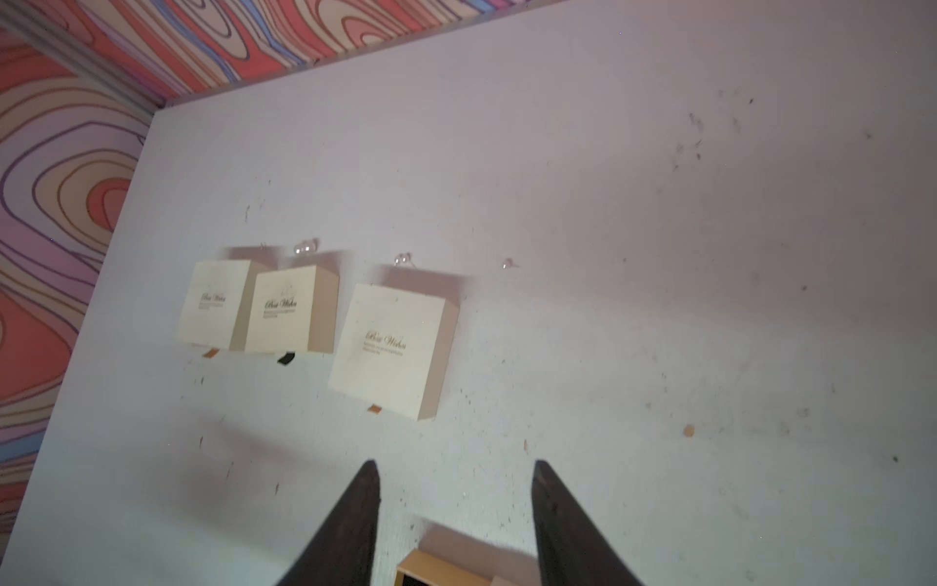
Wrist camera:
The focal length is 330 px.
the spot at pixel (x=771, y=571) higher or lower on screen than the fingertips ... lower
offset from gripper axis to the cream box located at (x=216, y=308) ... left by 0.261 m and down by 0.086 m
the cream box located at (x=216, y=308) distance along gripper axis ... 0.248 m
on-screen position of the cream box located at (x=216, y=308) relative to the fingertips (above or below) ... above
